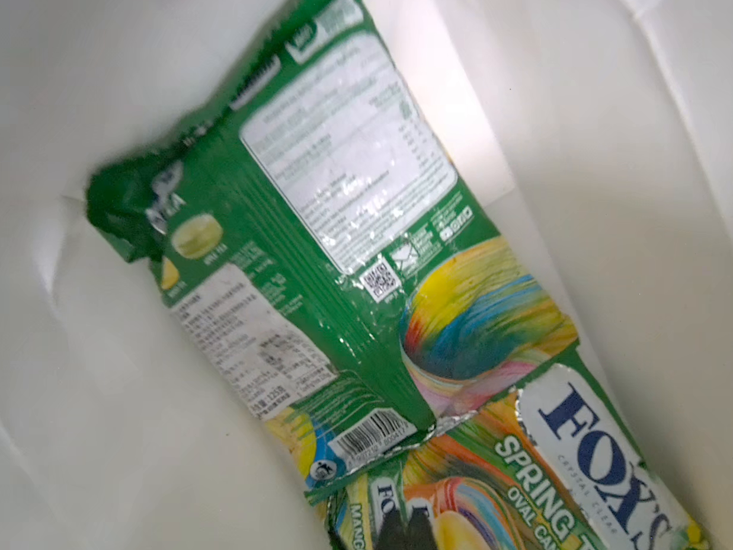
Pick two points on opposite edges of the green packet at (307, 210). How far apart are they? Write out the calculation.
True size ≈ 14.4 cm
Opposite edges: (221, 85), (454, 422)
Size in the image = √((454 - 221)² + (422 - 85)²) = 410 px
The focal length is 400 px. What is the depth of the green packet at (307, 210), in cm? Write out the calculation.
Depth = focal length · true size / size in the image = 400 · 14.4 / 410 = 14.0 cm
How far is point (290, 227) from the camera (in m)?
0.14
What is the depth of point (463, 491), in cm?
16.6
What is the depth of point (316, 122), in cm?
13.4
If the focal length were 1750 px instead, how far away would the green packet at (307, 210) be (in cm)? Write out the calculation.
Depth = focal length · true size / size in the image = 1750 · 14.4 / 410 = 61.5 cm
